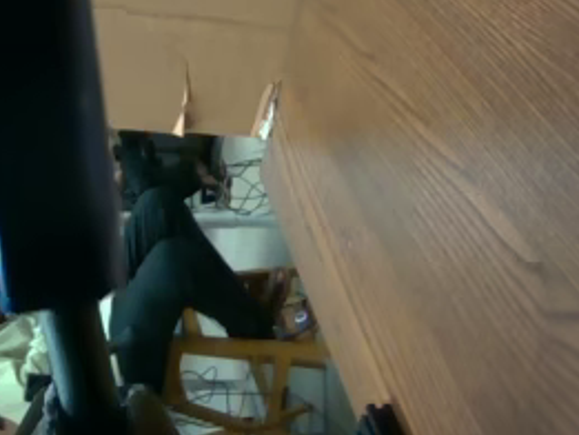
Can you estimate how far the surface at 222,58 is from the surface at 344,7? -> approximately 15.3 cm
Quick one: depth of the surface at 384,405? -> approximately 60.6 cm
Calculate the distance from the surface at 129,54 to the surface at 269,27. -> approximately 15.4 cm
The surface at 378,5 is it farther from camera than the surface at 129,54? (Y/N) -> N
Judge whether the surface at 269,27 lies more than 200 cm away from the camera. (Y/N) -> N
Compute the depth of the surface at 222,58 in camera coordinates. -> approximately 78.0 cm
